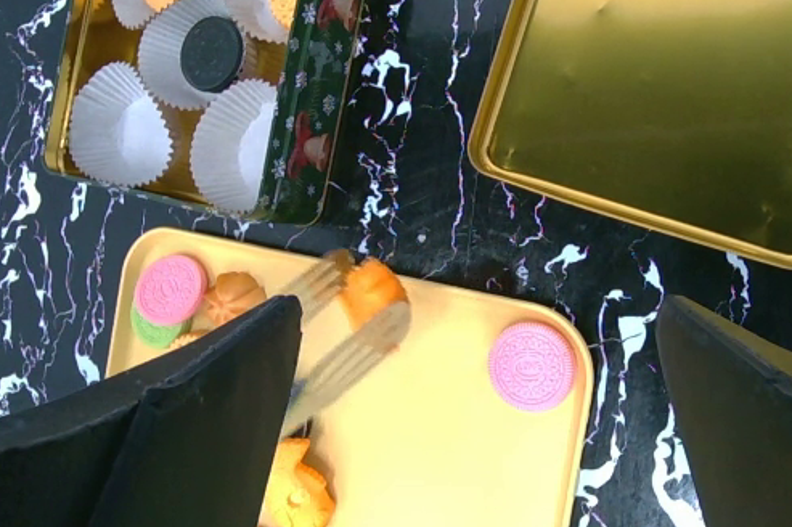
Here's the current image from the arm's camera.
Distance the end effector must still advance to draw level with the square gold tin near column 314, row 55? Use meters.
About 0.202 m along the axis.
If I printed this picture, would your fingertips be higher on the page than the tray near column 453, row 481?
Yes.
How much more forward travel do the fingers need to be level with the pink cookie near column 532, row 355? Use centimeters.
Looks like 7.1 cm.
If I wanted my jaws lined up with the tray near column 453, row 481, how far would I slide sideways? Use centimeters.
Should be 1.4 cm to the left.
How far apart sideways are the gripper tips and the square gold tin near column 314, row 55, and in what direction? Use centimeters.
My estimate is 8.7 cm to the left.
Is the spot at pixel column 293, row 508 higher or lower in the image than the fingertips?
The spot at pixel column 293, row 508 is lower in the image.
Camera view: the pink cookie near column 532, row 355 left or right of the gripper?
Should be right.
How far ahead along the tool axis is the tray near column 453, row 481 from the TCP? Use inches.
The tray near column 453, row 481 is 1.2 in ahead.
